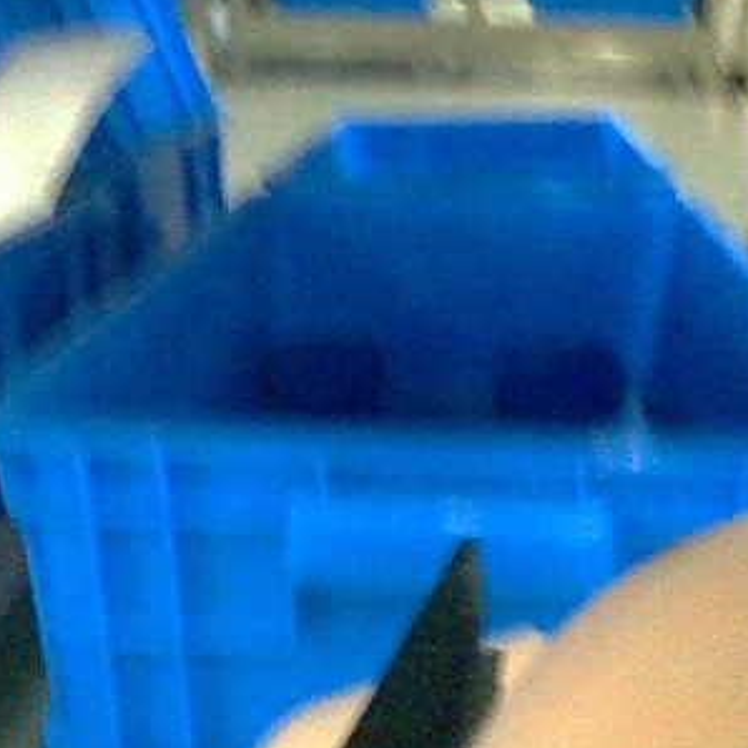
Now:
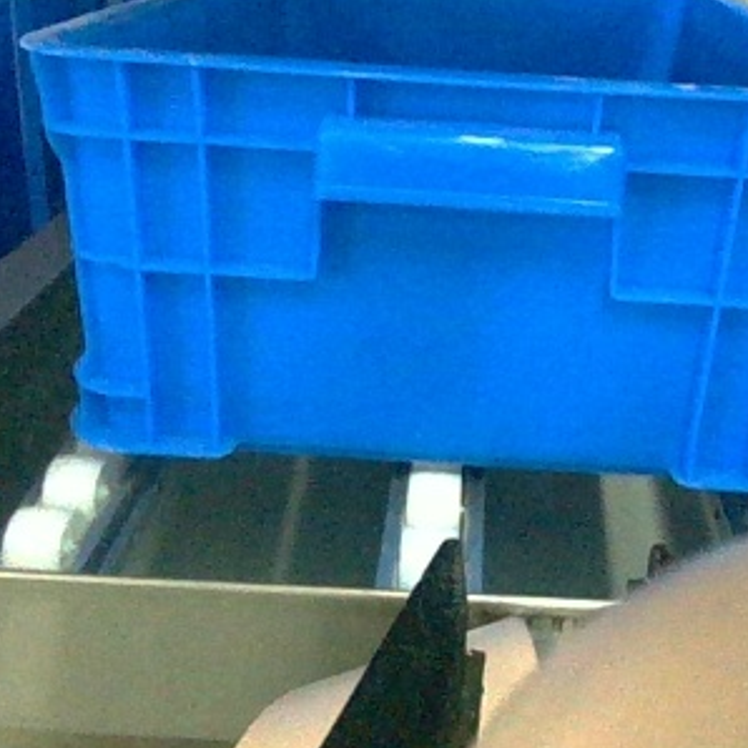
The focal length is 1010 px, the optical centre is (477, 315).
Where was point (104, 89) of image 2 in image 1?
[65, 480]
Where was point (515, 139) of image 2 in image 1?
[498, 521]
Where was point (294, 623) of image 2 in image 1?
out of view
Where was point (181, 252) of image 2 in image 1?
[152, 634]
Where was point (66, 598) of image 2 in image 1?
out of view
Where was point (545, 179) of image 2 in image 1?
[533, 567]
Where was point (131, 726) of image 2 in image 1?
out of view
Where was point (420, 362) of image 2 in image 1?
hidden
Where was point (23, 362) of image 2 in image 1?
out of view
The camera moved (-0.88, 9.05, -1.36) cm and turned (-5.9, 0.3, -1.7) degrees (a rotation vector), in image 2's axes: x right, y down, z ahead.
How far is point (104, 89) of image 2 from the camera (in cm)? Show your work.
Same point in image 1: (65, 480)
Lens distortion: small
Corrected for the turn = (65, 480) rotated by (5.9, -0.3, 1.7) degrees = (60, 363)
Parallax in y = 363 - 89 = 274 px
Pixels from centre = 363 - 315 = 48 px
Depth = (focal length * move down - pixels from centre * move ahead) / parallax = (1010 * 9.05 - 48 * (-1.36)) / 274 = (9140.5 - (-65.28)) / 274 = 9205.78 / 274 = 33.6 cm
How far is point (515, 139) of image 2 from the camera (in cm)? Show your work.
Same point in image 1: (498, 521)
Lens distortion: small
Corrected for the turn = (498, 521) rotated by (5.9, -0.3, 1.7) degrees = (488, 415)
Parallax in y = 415 - 139 = 276 px
Pixels from centre = 415 - 315 = 100 px
Depth = (focal length * move down - pixels from centre * move ahead) / parallax = (1010 * 9.05 - 100 * (-1.36)) / 276 = (9140.5 - (-136)) / 276 = 9276.5 / 276 = 33.6 cm
